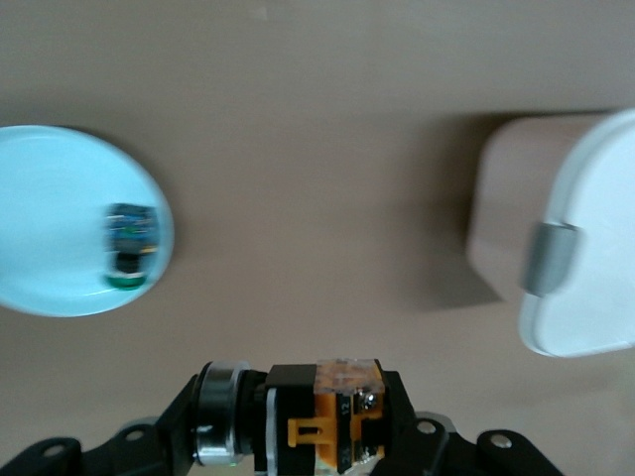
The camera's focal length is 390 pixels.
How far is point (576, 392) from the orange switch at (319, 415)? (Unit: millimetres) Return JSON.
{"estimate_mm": 746}
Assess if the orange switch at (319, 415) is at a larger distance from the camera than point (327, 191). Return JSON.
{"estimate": false}
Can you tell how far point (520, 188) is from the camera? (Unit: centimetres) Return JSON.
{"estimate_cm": 34.7}
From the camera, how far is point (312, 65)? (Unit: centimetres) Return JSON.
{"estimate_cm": 35.5}
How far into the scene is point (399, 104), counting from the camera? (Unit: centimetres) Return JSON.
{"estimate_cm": 38.9}
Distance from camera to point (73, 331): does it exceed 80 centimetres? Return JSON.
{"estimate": false}
